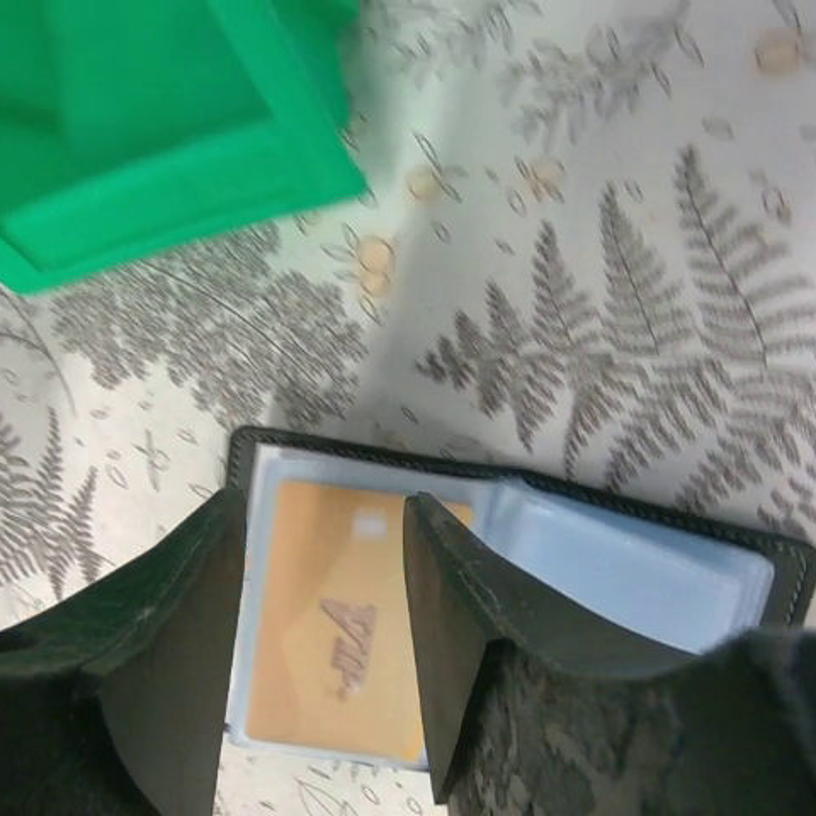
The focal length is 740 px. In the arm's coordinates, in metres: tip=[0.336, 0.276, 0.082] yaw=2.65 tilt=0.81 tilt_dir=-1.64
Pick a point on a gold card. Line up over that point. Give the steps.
Gold card: pixel (332, 684)
Where the gripper would land: (415, 449)
Gap right in the image ≈ -0.023 m
Gap up in the image ≈ -0.073 m
Image right, in the arm's axes = (cos(yaw), sin(yaw)) = (cos(2.65), sin(2.65)) = (-0.882, 0.472)
Image up, in the arm's axes = (-sin(yaw), cos(yaw)) = (-0.472, -0.882)
Move = gap right × image right + gap up × image up = -0.023 × (-0.882, 0.472) + (-0.073) × (-0.472, -0.882) = (0.055, 0.054) m
Goal = tip + move = (0.336, 0.276) + (0.055, 0.054) = (0.391, 0.330) m
Distance to move = √(0.055² + 0.054²) = 0.077 m
Lined up before moving (within 0.02 m)? 0.077 ≥ 0.02, so no
